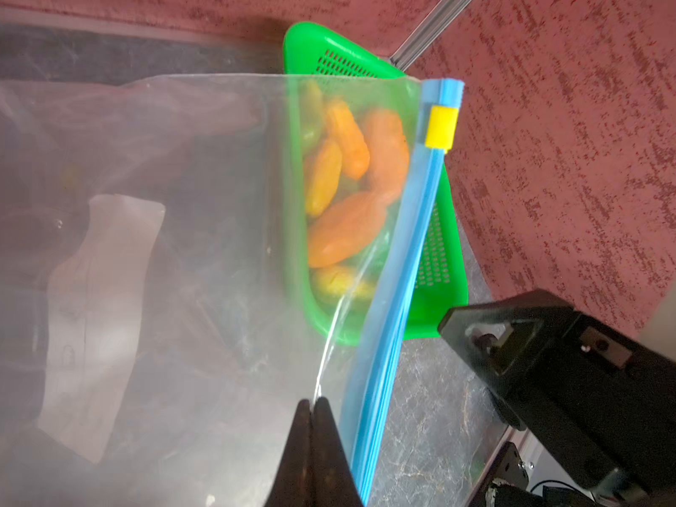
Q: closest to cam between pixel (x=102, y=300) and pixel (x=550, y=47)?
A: Pixel (x=102, y=300), I think.
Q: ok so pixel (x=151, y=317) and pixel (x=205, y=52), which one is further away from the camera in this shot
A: Pixel (x=205, y=52), it's more distant.
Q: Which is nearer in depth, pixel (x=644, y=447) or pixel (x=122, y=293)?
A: Pixel (x=644, y=447), it seems.
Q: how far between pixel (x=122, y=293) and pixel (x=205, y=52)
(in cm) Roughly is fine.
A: My estimate is 31 cm.
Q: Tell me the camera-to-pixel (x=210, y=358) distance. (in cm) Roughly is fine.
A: About 28 cm from the camera.
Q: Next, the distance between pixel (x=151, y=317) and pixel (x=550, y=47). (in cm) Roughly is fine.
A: Approximately 71 cm.
